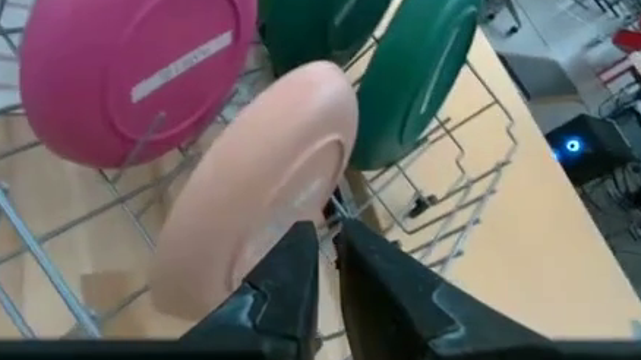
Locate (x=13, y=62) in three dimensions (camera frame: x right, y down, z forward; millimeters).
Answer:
(-266, -102, 387)

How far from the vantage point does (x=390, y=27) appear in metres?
0.420

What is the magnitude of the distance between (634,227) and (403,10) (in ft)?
11.893

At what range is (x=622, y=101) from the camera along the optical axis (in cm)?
293.0

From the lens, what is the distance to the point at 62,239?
1.142ft

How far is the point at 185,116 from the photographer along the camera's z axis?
35.3cm

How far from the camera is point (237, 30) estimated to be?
350 millimetres

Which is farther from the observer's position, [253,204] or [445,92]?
[445,92]

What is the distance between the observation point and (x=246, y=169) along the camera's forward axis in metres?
0.239

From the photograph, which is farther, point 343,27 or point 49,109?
point 343,27

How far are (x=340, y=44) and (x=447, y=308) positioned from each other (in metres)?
0.486

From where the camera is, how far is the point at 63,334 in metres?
0.317

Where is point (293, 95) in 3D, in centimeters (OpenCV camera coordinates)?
(-1.5, -4.5, 25.2)

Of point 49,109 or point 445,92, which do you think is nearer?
point 49,109

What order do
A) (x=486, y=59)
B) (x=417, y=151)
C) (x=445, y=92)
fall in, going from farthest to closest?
1. (x=486, y=59)
2. (x=417, y=151)
3. (x=445, y=92)

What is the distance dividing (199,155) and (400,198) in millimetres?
292

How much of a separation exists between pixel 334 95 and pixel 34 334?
234 mm

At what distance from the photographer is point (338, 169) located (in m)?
0.333

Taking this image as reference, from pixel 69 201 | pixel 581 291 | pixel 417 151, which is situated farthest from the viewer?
pixel 581 291

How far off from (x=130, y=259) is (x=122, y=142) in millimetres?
112

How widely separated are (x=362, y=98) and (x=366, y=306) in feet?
1.243

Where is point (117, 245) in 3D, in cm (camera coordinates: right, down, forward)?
(-16.4, 5.3, 37.3)

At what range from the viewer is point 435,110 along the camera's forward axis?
1.817 ft
